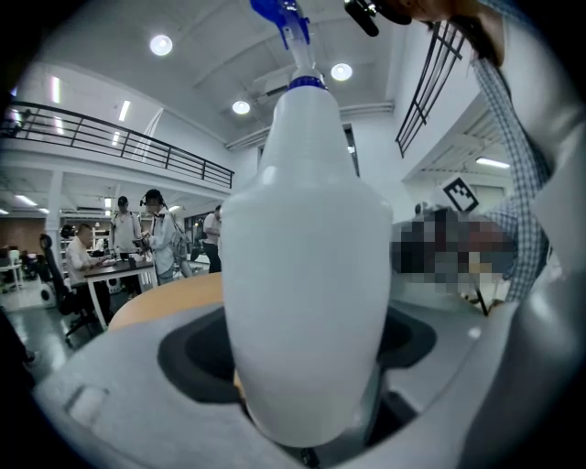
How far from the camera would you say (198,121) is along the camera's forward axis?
9.276 feet

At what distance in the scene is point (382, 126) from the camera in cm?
290.7

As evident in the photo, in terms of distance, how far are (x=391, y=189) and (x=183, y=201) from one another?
5956 millimetres

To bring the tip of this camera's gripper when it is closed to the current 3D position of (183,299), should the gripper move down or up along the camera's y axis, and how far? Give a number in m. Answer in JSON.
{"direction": "down", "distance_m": 0.224}

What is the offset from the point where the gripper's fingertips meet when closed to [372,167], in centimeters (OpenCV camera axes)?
(195.0, -177.8, 302.6)

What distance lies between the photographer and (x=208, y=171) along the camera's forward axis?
3.579m

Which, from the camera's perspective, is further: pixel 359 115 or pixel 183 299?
pixel 359 115

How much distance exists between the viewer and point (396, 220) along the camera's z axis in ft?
9.754

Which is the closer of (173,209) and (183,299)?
(183,299)

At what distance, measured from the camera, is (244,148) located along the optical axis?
4412 mm

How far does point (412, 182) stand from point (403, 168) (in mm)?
439

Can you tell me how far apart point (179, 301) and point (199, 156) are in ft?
14.766

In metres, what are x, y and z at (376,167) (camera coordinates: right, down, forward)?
(2.067, -1.717, 3.088)

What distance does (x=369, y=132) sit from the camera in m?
3.060

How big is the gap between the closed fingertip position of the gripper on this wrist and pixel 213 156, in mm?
5177

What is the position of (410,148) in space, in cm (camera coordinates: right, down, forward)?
(262.2, -195.3, 234.6)

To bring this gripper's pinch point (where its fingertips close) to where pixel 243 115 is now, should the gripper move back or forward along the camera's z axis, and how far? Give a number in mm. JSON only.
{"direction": "forward", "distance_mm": 3433}

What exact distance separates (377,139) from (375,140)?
0.059 meters

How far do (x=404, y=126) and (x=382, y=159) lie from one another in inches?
40.58

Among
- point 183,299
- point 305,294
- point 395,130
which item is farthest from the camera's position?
point 395,130

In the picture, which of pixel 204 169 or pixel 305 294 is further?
pixel 204 169

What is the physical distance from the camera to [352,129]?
10.825 feet

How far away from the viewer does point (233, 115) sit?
3.457m

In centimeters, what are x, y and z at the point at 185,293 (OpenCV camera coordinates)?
(-51.7, 28.0, 50.8)

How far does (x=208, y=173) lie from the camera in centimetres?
362.8

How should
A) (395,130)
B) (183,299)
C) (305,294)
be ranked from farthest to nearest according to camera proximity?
1. (395,130)
2. (183,299)
3. (305,294)

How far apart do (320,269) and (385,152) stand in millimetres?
4286
